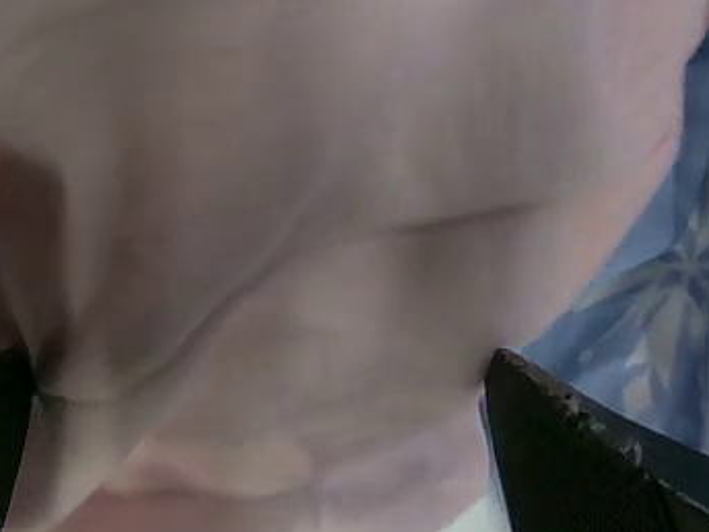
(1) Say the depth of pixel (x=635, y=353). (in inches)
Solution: approx. 8.4 in
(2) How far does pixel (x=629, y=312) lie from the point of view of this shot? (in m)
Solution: approx. 0.209 m
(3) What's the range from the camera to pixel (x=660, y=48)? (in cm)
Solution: approx. 15.8 cm
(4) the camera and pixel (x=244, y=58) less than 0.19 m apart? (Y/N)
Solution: Y
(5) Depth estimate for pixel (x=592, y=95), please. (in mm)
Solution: approx. 149 mm
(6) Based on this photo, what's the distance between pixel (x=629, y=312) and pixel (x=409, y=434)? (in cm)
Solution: approx. 7.7 cm
